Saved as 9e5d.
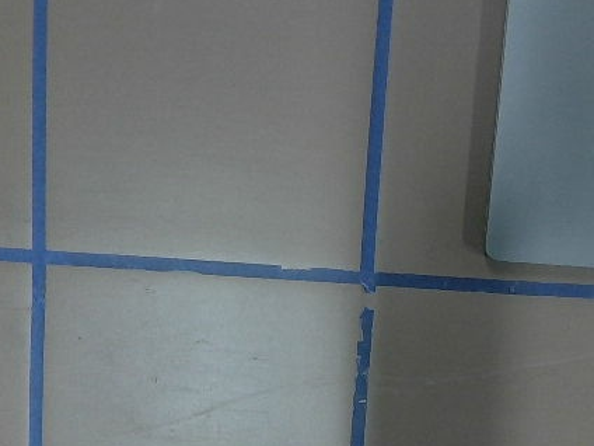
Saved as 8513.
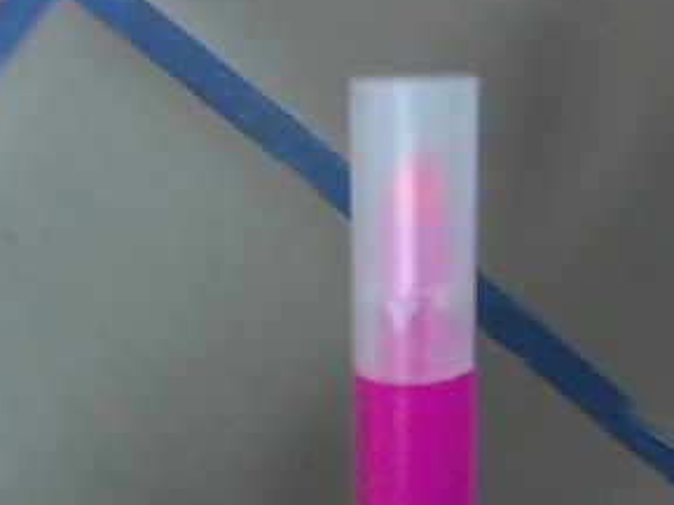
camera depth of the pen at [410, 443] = 14.4cm
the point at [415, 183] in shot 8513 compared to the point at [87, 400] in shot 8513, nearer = the point at [415, 183] in shot 8513
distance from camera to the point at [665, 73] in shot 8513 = 25.7cm
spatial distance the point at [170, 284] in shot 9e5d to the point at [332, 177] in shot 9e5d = 14.1cm
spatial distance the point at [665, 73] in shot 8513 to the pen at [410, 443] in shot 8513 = 14.7cm
